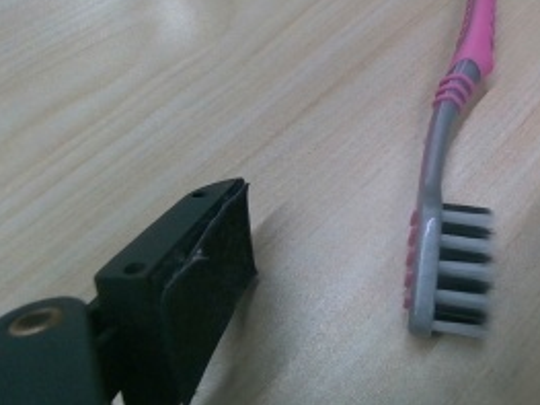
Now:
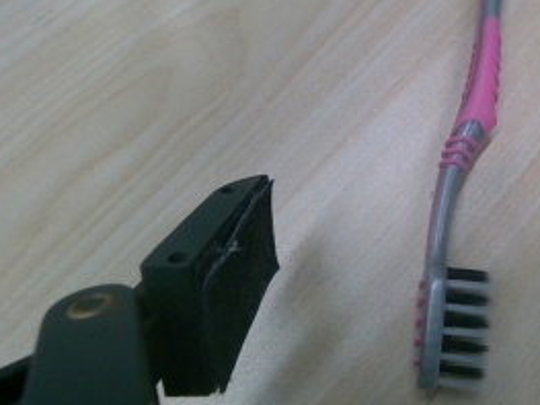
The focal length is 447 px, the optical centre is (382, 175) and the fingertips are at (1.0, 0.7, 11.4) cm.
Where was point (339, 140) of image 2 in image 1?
[327, 89]
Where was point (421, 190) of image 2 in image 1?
[414, 134]
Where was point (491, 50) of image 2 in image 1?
out of view
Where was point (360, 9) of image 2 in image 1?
out of view
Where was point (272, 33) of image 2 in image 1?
out of view
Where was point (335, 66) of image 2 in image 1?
[326, 24]
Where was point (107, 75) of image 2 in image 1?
[87, 28]
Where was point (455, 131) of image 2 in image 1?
[450, 71]
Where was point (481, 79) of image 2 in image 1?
[476, 23]
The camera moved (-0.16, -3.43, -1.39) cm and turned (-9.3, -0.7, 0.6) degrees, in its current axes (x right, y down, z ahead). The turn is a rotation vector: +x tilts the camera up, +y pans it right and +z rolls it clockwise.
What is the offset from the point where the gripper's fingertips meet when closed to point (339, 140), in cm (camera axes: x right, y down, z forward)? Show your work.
Match in image 1: (327, 89)
Lens distortion: small
Without the rotation = (327, 89) rotated by (9.3, 0.7, -0.6) degrees = (329, 11)
Disparity in y = 11 − 140 = -129 px
Pixels from centre = 11 − 175 = -164 px
Depth = (focal length × move down − pixels from centre × move ahead) / disparity = (447 × (-3.43) − (-164) × (-1.39)) / (-129) = (-1533.21 − 227.96) / (-129) = -1761.17 / (-129) = 13.7 cm
Right of the camera = (x − centre x) × depth / focal length = (339 − 382) × 13.7 / 447 = -1.3 cm
Down from the camera = (y − centre y) × depth / focal length = (140 − 175) × 13.7 / 447 = -1.1 cm
Offset = (right, down, depth) − fingertips = (-1.3, -1.1, 13.7) − (1.0, 0.7, 11.4) = (-2.3, -1.8, 2.3) cm
Between the fingers? no
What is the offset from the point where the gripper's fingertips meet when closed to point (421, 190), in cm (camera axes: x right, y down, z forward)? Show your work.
Match in image 1: (414, 134)
Lens distortion: small
Without the rotation = (414, 134) rotated by (9.3, 0.7, -0.6) degrees = (420, 59)
Disparity in y = 59 − 190 = -131 px
Pixels from centre = 59 − 175 = -116 px
Depth = (focal length × move down − pixels from centre × move ahead) / disparity = (447 × (-3.43) − (-116) × (-1.39)) / (-131) = (-1533.21 − 161.24) / (-131) = -1694.45 / (-131) = 12.9 cm
Right of the camera = (x − centre x) × depth / focal length = (421 − 382) × 12.9 / 447 = 1.1 cm
Down from the camera = (y − centre y) × depth / focal length = (190 − 175) × 12.9 / 447 = 0.4 cm
Offset = (right, down, depth) − fingertips = (1.1, 0.4, 12.9) − (1.0, 0.7, 11.4) = (0.1, -0.3, 1.5) cm
Between the fingers? no
